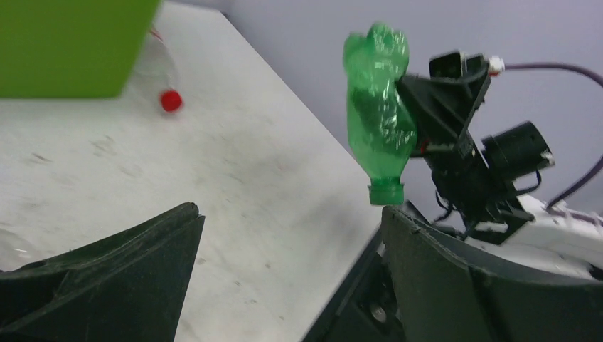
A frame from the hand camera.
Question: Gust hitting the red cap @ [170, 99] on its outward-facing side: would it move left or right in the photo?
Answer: right

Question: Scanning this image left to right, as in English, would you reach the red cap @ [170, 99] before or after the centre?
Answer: before

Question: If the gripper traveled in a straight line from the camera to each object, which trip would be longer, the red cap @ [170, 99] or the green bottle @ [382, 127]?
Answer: the red cap

